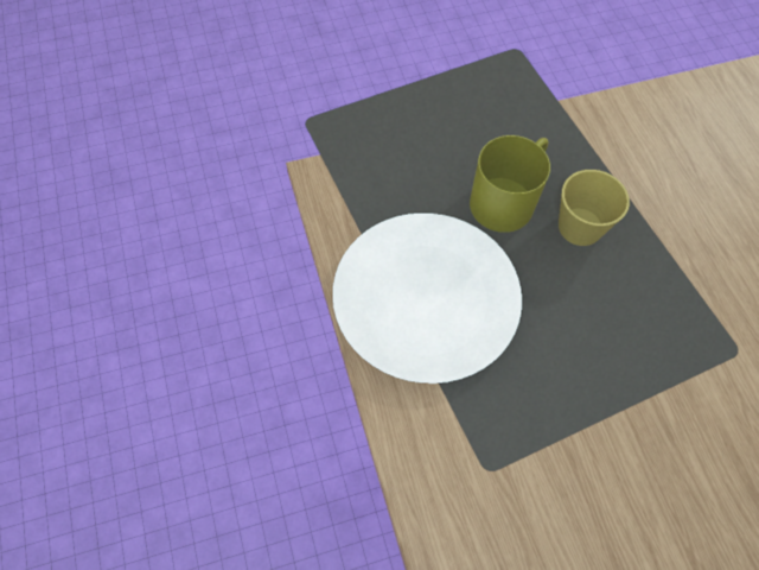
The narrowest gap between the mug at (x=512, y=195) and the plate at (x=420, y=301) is 2 cm.
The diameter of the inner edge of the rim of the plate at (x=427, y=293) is 24 cm.
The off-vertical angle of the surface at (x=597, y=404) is 90°.
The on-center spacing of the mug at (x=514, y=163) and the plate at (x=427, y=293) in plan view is 19 cm.
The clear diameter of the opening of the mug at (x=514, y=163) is 9 cm.
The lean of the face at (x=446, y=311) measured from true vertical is 90°.
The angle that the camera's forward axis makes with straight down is 27°.
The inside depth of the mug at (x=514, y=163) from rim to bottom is 9 cm.
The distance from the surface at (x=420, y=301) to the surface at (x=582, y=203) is 28 cm.
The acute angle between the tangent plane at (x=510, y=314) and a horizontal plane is 23°.
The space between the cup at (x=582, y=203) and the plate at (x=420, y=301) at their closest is 9 cm.
